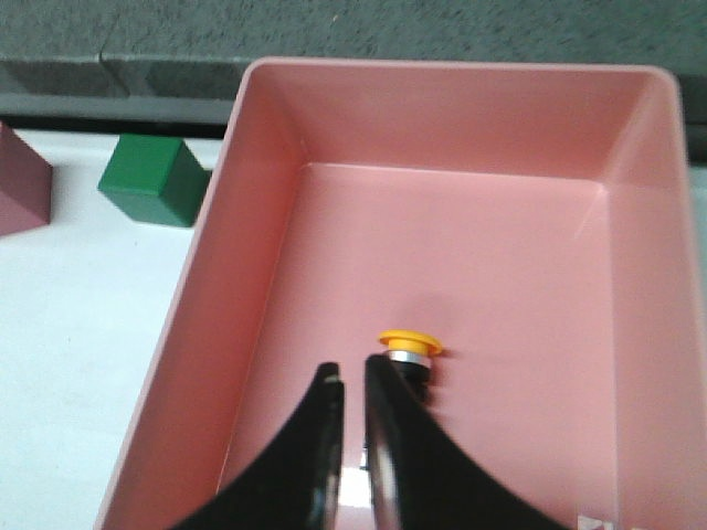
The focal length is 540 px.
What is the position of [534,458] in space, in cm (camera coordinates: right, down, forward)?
(10.1, 11.4, 30.1)

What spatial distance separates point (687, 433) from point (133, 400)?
312mm

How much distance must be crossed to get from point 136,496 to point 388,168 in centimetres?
25.9

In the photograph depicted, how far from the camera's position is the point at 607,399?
0.31 metres

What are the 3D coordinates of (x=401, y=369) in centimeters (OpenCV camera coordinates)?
(2.9, 6.5, 30.2)

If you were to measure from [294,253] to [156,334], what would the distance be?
0.11 metres

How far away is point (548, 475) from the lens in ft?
0.97

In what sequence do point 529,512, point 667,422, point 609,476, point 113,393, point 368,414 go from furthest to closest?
point 113,393, point 609,476, point 667,422, point 368,414, point 529,512

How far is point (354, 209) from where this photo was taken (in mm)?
386

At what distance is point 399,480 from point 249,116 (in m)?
0.28

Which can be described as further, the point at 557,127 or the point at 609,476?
the point at 557,127

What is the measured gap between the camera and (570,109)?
31.3 cm

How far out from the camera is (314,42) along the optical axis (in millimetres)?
339

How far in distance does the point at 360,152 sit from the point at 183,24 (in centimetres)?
14.3

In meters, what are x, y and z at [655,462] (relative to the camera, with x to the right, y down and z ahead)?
(0.140, 0.096, 0.252)

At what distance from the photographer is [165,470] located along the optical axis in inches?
10.37

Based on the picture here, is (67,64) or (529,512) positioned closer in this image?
(529,512)

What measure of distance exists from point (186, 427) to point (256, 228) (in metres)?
0.12

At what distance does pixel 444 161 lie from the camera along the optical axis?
37.8 centimetres

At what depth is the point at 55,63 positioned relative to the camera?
0.37 metres

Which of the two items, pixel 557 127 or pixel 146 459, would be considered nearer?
pixel 146 459

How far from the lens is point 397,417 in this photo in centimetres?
8.6

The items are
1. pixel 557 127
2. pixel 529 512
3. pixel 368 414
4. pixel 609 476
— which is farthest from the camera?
pixel 557 127
